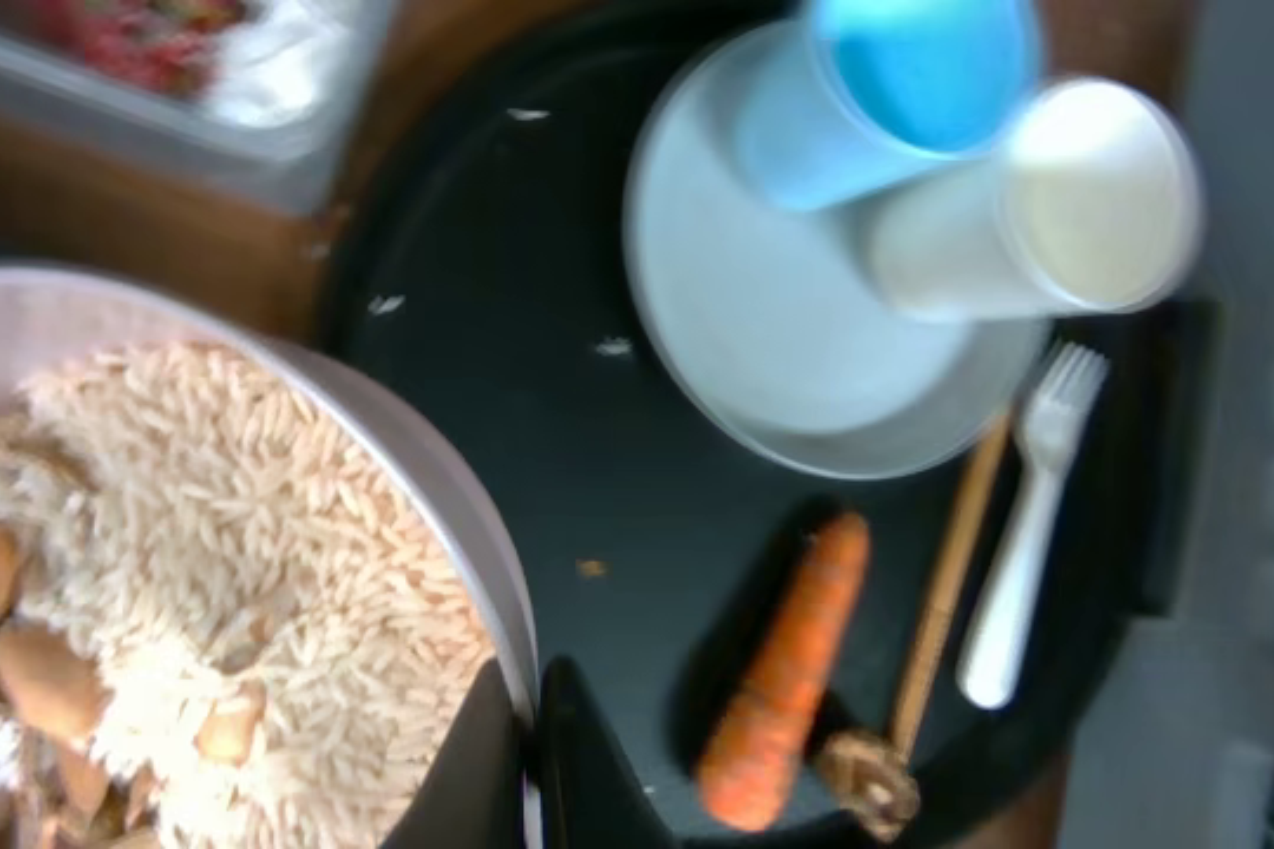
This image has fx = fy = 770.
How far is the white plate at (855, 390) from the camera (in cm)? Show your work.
True span ≈ 18.9 cm
Edge pixels: (656, 109), (947, 456)
Span in pixels = √((947 - 656)² + (456 - 109)²) = 453 px
Distance = focal length · true span / span in pixels = 770 · 18.9 / 453 = 32.1 cm
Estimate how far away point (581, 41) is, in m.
0.29
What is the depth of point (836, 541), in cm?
30.5
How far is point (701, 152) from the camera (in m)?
0.30
